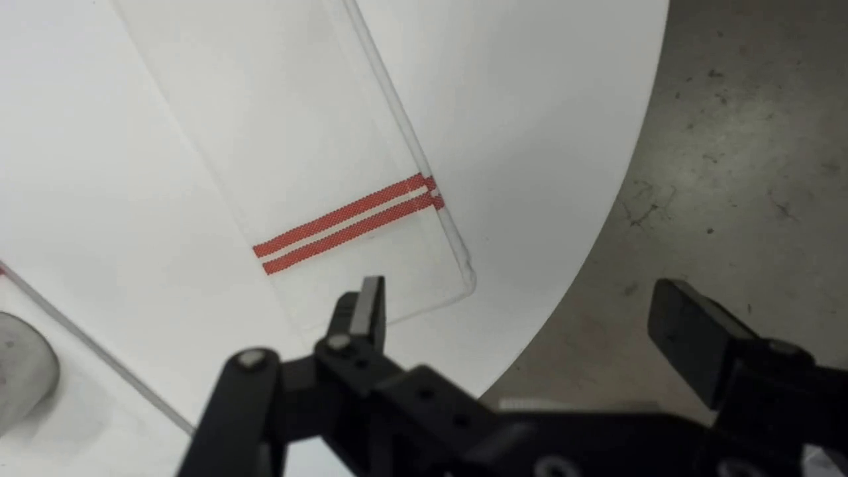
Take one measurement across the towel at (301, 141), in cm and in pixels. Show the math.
Actual size ≈ 13.8 cm
Edges: (219, 185), (394, 93)
Size in the image = √((394 − 219)² + (185 − 93)²) = 198 px
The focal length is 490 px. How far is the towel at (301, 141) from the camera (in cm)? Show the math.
Depth = focal length × actual size ÷ size in the image = 490 × 13.8 ÷ 198 = 34.2 cm
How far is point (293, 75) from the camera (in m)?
0.32
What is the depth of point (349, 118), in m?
0.33
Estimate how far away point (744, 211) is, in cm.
121.4
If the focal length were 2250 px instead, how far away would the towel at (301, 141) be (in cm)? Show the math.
Depth = focal length × actual size ÷ size in the image = 2250 × 13.8 ÷ 198 = 156.8 cm
